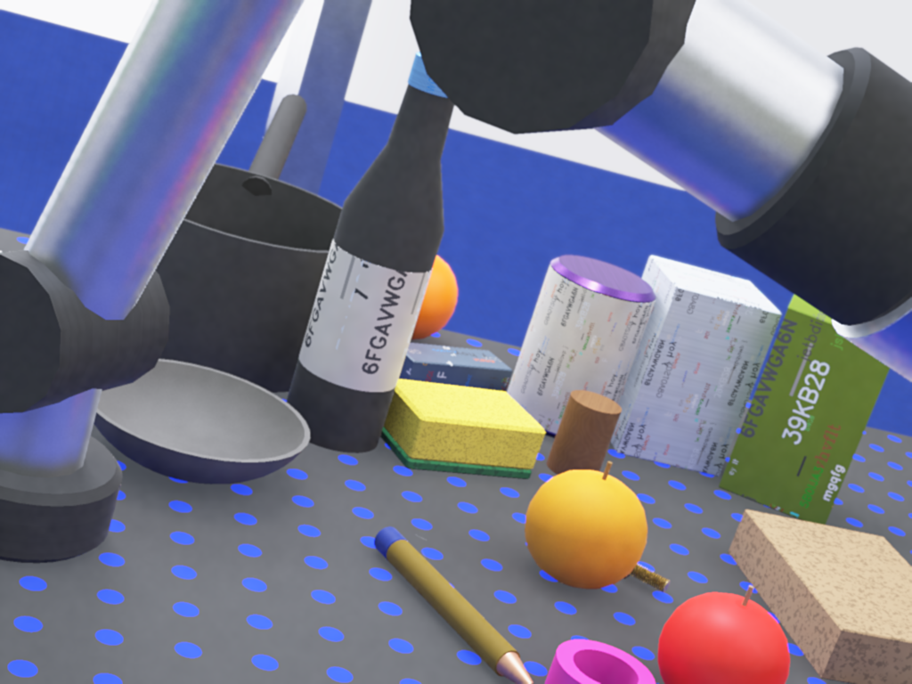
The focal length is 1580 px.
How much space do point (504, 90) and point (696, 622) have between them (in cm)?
39.2

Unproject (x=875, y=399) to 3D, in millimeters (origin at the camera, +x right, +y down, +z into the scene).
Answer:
(271, 37, 1016)

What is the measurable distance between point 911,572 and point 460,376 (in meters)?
0.323

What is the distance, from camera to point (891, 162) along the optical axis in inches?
16.56

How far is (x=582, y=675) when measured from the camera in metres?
0.714

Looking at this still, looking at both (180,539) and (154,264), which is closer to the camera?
(154,264)

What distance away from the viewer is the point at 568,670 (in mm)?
714

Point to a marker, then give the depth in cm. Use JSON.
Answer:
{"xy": [451, 606], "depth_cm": 75.5}

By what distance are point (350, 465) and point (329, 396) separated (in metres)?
0.041

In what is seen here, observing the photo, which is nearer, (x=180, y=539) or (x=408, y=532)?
(x=180, y=539)

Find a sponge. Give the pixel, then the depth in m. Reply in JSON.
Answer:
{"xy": [460, 430], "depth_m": 0.931}

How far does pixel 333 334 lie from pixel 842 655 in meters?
0.330

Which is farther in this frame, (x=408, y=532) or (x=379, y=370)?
(x=379, y=370)

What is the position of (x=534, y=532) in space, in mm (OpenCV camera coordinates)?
(41, 100, 828)

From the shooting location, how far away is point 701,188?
1.443ft

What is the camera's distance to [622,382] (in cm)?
105.4

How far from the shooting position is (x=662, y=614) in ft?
2.772

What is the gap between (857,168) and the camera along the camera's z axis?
0.419m

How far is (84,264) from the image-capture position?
0.661 metres
